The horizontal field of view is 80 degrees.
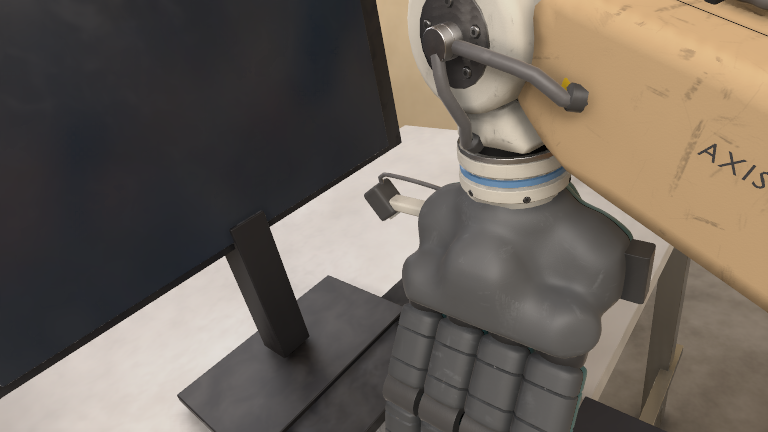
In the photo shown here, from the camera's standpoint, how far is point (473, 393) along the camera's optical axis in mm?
264

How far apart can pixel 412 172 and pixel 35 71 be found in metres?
0.889

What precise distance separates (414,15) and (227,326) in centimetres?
71.2

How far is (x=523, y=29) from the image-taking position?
176 mm

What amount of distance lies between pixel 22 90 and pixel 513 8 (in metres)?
0.407

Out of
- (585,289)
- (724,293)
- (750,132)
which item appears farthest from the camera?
(724,293)

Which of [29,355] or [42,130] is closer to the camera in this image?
[42,130]

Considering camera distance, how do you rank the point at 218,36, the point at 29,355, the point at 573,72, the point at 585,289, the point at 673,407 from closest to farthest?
the point at 573,72 < the point at 585,289 < the point at 29,355 < the point at 218,36 < the point at 673,407

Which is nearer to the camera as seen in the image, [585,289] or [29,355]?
[585,289]

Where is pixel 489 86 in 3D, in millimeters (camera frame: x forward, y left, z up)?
(196, -45, 55)

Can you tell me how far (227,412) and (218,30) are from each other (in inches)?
18.45

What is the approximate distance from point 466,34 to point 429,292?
143mm

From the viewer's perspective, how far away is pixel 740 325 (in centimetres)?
150.6

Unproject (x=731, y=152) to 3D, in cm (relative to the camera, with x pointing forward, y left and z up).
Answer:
(13.8, -10.4, 1.9)

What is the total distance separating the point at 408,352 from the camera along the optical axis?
0.291 metres

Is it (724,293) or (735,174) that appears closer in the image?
(735,174)

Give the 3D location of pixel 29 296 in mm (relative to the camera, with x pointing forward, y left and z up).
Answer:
(416, 319, -72)

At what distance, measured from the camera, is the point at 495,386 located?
256mm

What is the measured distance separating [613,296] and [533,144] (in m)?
0.094

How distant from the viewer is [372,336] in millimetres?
673

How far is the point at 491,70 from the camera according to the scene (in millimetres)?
192

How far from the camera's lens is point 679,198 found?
15.8cm

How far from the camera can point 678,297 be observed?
1040mm
